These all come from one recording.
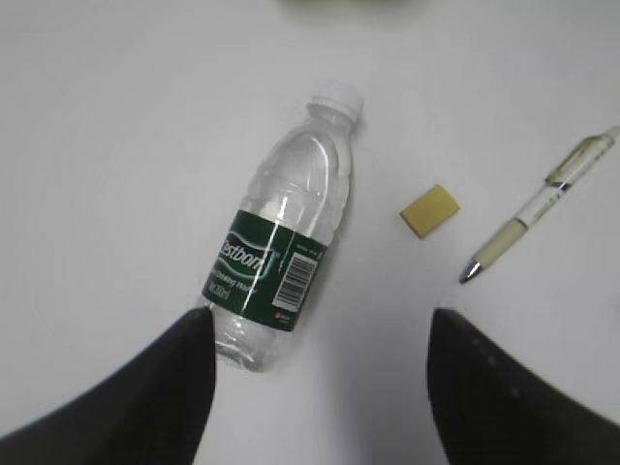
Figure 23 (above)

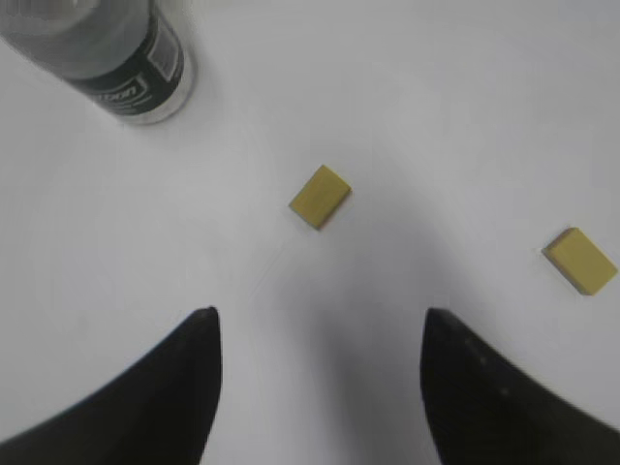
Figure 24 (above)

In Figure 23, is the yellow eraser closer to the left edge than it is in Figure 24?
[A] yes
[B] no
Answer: B
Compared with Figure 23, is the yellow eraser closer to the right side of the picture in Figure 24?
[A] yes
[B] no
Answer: B
